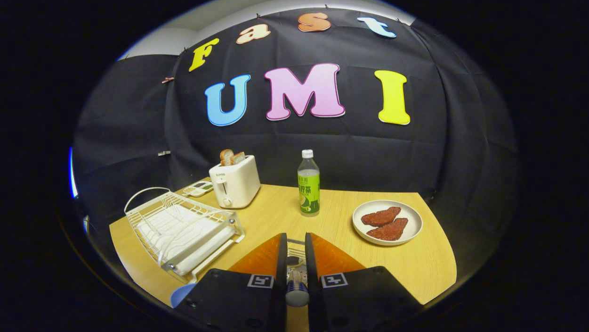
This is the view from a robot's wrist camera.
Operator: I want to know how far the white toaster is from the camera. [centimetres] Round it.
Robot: 47 centimeters
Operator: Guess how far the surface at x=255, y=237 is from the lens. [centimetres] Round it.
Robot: 36 centimeters
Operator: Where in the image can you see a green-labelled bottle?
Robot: x=308, y=184
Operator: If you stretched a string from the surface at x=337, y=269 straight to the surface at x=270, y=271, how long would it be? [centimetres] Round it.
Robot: 4 centimeters
